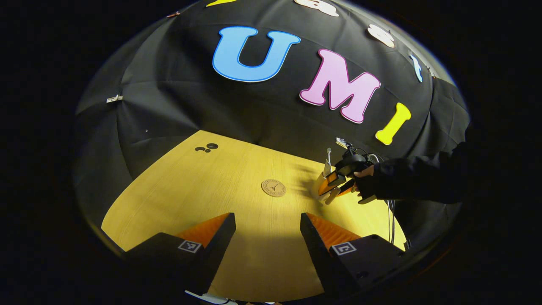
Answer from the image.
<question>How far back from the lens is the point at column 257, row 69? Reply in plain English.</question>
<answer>About 0.429 metres from the camera.</answer>
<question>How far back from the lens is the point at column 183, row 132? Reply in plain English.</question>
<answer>About 0.600 metres from the camera.</answer>
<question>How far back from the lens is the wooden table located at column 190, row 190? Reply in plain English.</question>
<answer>About 0.326 metres from the camera.</answer>
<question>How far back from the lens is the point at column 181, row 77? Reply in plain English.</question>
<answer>About 0.409 metres from the camera.</answer>
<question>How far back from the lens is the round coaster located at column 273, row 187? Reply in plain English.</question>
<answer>About 0.463 metres from the camera.</answer>
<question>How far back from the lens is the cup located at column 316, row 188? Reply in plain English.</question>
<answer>About 0.472 metres from the camera.</answer>
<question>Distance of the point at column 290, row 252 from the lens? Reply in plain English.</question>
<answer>Depth: 0.248 metres.</answer>
